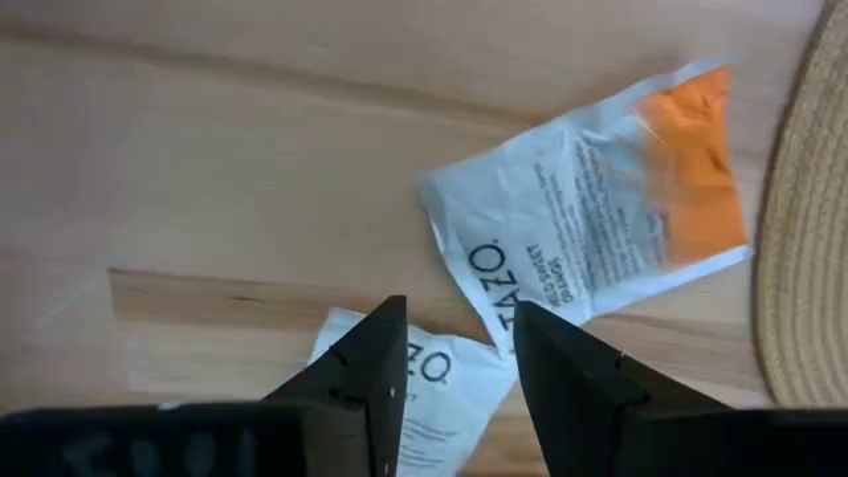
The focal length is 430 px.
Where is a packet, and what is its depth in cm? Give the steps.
Location: (587, 216)
Endpoints: (450, 269), (726, 156)
Size in the image = √((726 − 450)² + (269 − 156)²) = 298 px
Actual size ≈ 7.7 cm
Distance from the camera = focal length × actual size ÷ size in the image = 430 × 7.7 ÷ 298 = 11.1 cm
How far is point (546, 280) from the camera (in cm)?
12.7
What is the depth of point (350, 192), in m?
0.113
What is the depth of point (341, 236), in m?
0.118
